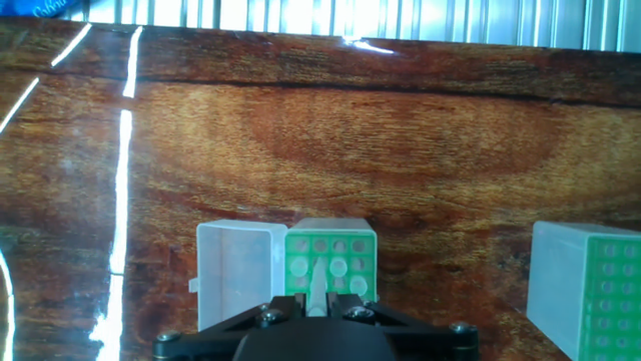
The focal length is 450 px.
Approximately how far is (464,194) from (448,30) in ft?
0.640

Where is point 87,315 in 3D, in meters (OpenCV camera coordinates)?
(-0.288, 0.170, 0.556)

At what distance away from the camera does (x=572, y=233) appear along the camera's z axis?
446 mm

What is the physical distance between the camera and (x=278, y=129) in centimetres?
54.4

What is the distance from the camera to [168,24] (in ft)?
1.792

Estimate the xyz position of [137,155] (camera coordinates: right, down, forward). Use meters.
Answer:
(-0.225, -0.025, 0.549)

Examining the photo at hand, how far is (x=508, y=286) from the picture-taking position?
545mm

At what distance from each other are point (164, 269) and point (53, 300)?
14.2 cm

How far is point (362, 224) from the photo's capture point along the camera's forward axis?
482 millimetres

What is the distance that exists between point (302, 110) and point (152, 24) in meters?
0.208

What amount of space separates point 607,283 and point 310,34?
1.319 feet

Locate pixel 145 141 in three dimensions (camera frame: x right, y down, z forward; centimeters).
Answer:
(-21.5, -4.2, 54.9)

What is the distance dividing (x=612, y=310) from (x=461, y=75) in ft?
0.950

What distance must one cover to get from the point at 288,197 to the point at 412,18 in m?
0.259

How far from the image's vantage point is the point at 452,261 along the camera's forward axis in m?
0.545

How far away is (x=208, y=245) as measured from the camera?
0.549m

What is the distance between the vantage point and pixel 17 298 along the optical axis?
557mm

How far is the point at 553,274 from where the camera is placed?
0.479m
